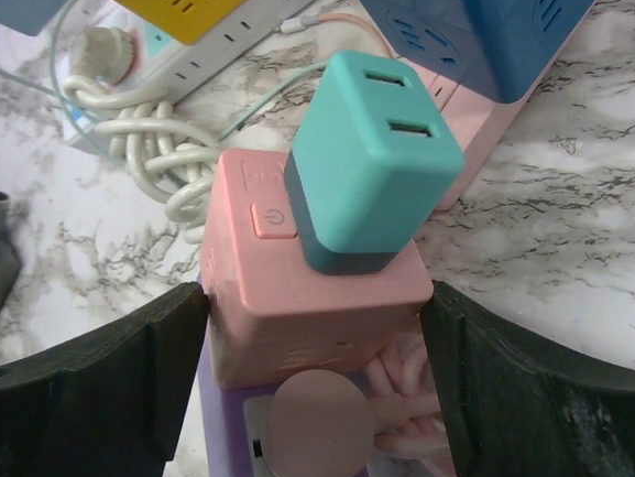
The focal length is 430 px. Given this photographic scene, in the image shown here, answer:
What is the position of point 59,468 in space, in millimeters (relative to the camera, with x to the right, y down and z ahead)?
(-41, 37, 70)

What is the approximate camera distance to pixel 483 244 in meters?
0.174

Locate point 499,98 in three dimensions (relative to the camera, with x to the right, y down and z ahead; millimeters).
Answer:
(61, -47, 142)

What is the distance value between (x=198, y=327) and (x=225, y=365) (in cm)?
1.7

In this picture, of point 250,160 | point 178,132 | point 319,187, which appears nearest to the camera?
point 319,187

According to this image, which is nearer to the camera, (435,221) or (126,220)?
(435,221)

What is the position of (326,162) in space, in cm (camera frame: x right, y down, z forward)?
(0.2, -1.7, 9.6)

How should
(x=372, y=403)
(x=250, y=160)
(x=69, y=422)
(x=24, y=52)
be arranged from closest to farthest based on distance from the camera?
(x=69, y=422) → (x=250, y=160) → (x=372, y=403) → (x=24, y=52)

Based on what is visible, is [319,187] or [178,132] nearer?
[319,187]

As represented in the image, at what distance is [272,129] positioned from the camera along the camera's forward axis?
248mm

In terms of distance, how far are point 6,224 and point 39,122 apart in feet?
0.330

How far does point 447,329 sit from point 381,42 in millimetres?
158

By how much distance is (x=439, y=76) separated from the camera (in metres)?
0.159

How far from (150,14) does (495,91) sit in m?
0.182

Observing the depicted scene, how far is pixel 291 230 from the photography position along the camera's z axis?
11.4cm

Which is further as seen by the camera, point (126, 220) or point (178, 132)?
point (126, 220)

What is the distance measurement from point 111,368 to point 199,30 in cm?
21.4

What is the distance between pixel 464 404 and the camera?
0.102 meters

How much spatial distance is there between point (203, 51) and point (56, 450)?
0.793 ft

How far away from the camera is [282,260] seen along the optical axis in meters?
0.110

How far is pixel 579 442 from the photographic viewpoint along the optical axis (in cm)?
5.6

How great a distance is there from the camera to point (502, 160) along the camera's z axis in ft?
0.574

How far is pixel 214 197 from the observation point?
0.432ft
